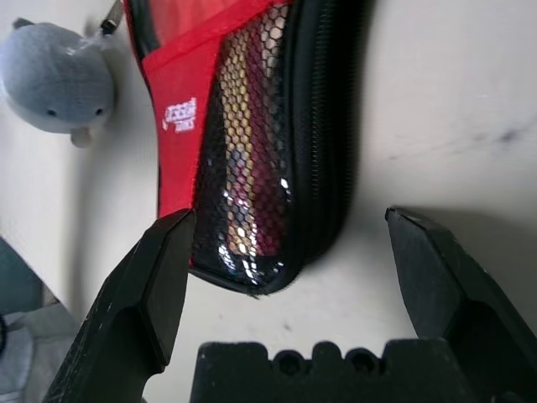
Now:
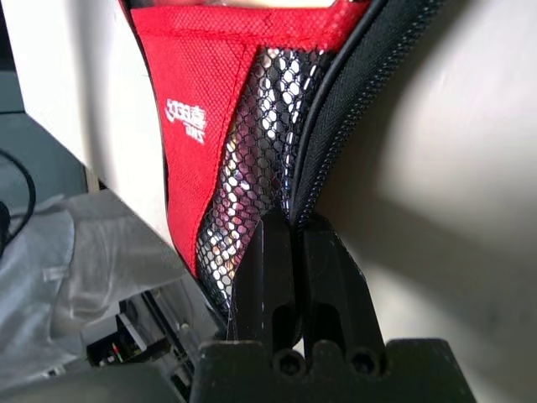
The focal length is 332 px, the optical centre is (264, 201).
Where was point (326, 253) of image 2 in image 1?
on the gripper
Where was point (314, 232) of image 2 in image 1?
on the gripper
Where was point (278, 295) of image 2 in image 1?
on the gripper
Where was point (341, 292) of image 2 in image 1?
on the gripper
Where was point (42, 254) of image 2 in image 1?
out of view
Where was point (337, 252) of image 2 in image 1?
on the gripper
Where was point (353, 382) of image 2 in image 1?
on the gripper
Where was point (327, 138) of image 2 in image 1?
moved
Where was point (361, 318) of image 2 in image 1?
on the gripper
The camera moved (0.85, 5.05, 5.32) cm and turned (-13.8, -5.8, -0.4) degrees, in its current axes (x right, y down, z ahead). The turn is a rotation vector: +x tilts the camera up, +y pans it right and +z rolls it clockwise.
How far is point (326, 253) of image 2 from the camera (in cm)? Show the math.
Match in image 1: it moves with the camera, so can't triangulate
Estimated depth ≈ 9.6 cm
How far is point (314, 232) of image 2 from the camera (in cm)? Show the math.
Match in image 1: it moves with the camera, so can't triangulate
Estimated depth ≈ 10.6 cm
